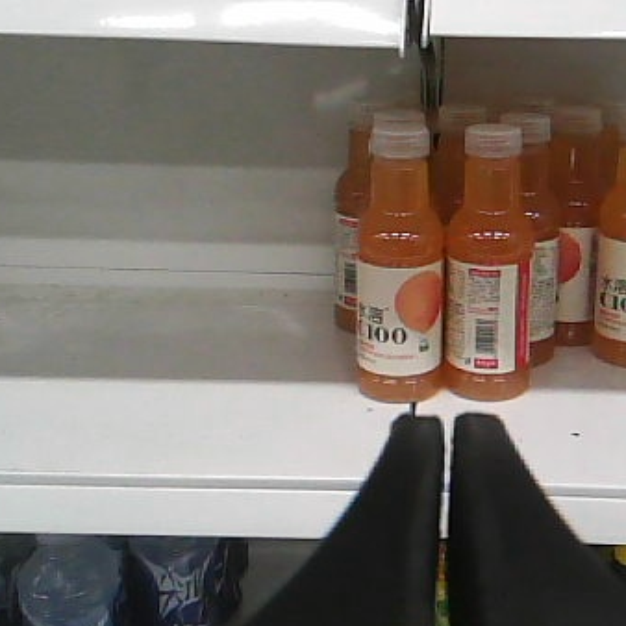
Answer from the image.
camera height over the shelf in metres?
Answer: 0.314 metres
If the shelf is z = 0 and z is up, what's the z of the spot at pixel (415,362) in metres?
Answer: 0.031 metres
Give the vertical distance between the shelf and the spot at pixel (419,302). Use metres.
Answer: 0.077 metres
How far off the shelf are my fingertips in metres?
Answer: 0.247 metres
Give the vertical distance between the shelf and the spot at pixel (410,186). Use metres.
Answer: 0.156 metres
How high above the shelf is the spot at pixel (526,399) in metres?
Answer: 0.000 metres
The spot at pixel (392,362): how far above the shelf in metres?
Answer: 0.032 metres
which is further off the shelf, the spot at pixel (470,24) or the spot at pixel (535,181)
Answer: the spot at pixel (470,24)
